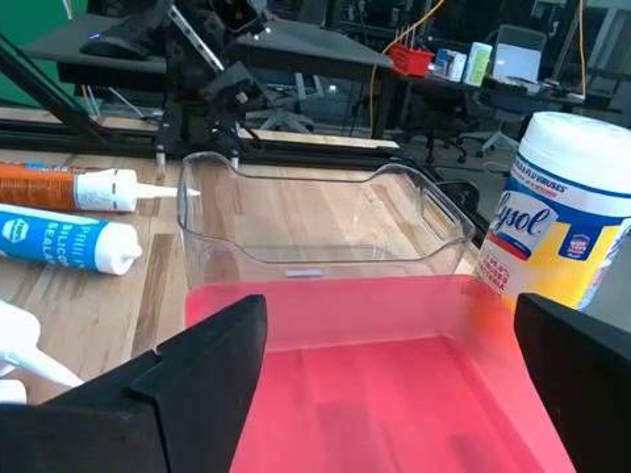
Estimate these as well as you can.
### Find the distance between pixel (402, 111) and the camera. Use centimetres.
336.0 cm

### how far is pixel (498, 157) from pixel (234, 97) in real life
Use centimetres.
378.6 cm

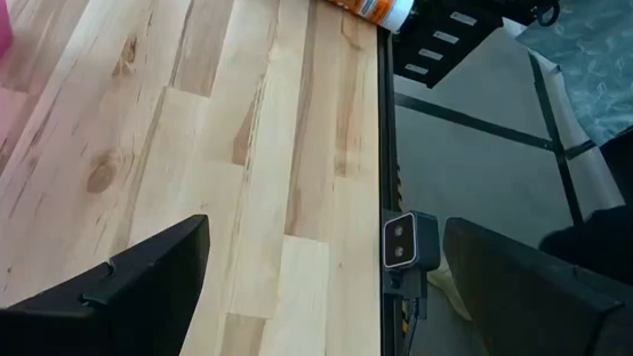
### Find the distance between pixel (21, 284) and the camera. Use centimetres.
24.6 cm

### how far is pixel (437, 32) from pixel (377, 240) in real life
Use centimetres.
44.4 cm

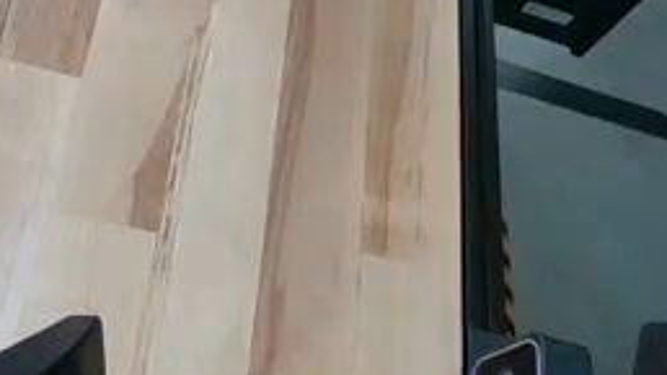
### Find the distance between pixel (254, 84) and the camera. Use centimetres.
40.0 cm

### how far is pixel (254, 84) from pixel (606, 117) in real life
Use centimetres.
153.2 cm

